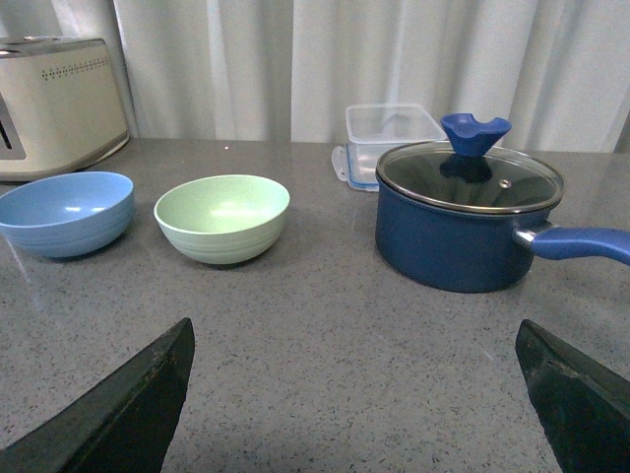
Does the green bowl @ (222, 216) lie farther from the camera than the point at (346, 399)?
yep
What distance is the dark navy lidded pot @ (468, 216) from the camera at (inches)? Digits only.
12.0
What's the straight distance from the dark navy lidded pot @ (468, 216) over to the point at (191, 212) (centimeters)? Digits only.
28.0
